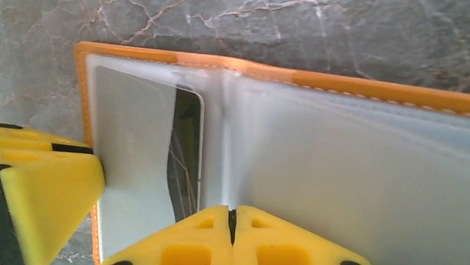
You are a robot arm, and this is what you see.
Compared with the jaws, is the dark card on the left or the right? left
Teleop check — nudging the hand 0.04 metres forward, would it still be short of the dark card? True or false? false
